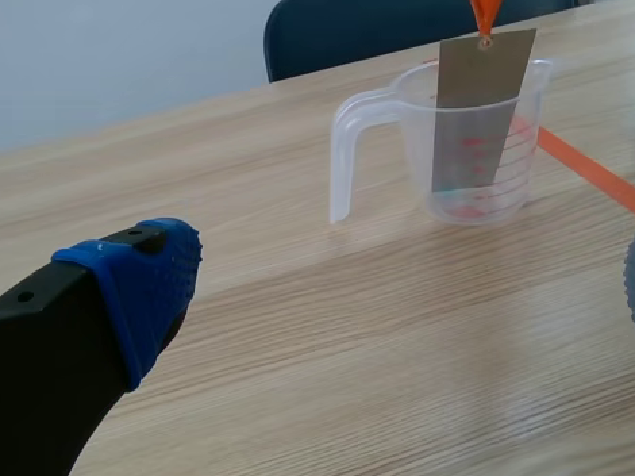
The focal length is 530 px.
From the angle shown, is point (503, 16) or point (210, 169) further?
point (503, 16)

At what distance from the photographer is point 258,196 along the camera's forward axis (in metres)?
0.43

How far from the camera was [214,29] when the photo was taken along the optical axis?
1311 millimetres

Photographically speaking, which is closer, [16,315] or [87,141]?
[16,315]

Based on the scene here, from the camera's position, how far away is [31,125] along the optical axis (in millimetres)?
1303

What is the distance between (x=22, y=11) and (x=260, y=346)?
1.20 meters

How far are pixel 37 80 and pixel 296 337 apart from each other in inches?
47.96

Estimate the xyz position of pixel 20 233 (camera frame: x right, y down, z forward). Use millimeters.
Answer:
(-243, -4, 457)

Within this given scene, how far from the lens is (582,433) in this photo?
0.666 ft

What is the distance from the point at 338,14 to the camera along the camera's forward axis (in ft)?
2.41

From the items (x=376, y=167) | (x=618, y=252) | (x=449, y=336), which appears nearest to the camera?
(x=449, y=336)

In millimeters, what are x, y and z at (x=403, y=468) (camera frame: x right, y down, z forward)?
(35, 93, 209)

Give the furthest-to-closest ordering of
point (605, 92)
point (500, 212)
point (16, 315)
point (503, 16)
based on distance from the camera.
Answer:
point (503, 16), point (605, 92), point (500, 212), point (16, 315)

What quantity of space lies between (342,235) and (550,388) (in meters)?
0.17

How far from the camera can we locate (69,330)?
8.5 centimetres

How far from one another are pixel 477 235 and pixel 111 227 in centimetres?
28.4

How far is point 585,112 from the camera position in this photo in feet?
1.43

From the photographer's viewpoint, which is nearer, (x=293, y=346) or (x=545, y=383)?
(x=545, y=383)

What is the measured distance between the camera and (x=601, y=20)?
0.63 meters

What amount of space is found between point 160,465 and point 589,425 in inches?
7.25

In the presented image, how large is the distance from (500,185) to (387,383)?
0.14m

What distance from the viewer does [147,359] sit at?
10.6cm

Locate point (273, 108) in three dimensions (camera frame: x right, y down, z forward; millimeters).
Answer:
(-47, -140, 588)
